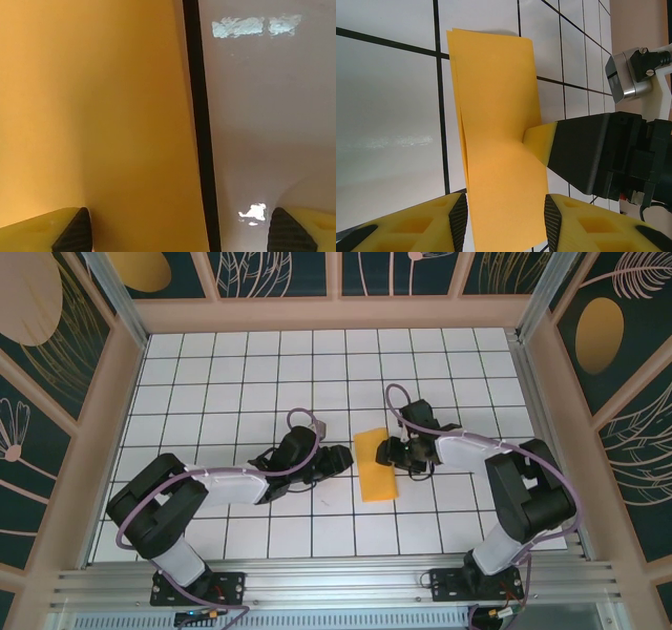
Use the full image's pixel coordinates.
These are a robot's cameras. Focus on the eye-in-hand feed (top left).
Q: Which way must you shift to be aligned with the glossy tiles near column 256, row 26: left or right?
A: right
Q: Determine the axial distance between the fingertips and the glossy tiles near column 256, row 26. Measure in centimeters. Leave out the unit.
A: 1.3
